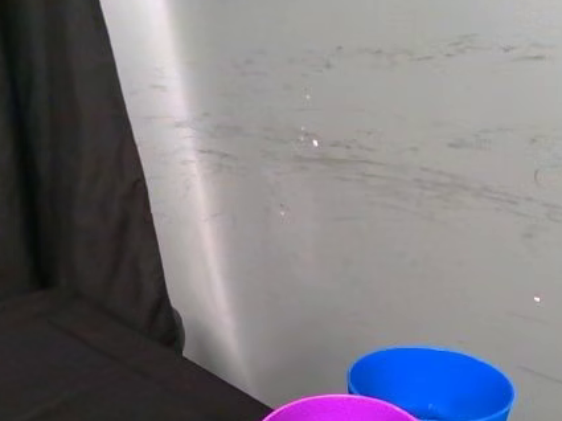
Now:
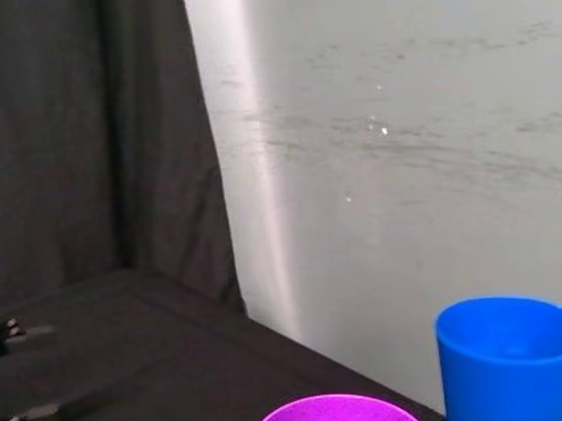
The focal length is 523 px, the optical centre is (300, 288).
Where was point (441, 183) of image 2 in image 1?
[373, 199]
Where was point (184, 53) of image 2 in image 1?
[101, 56]
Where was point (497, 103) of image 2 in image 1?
[427, 118]
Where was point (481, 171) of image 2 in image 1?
[414, 188]
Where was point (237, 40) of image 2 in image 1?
[163, 42]
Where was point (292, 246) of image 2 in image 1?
[229, 259]
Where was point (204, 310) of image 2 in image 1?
[121, 338]
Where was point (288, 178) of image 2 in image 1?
[222, 188]
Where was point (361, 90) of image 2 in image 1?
[291, 99]
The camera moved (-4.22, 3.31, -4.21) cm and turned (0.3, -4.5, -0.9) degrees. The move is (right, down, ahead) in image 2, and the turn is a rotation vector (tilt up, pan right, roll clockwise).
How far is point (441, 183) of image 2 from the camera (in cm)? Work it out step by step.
Same point in image 1: (373, 199)
Lens distortion: small
Corrected for the turn = (373, 199) rotated by (-0.3, 4.5, 0.9) degrees = (417, 202)
Shift in x = 417 - 441 = -24 px
Pixels from centre = 417 - 300 = 117 px
Depth = (focal length · move right - pixels from centre · move ahead) / shift = (523 · (-4.22) - 117 · (-4.21)) / (-24) = (-2207.06 - (-492.57)) / (-24) = -1714.49 / (-24) = 71.4 cm
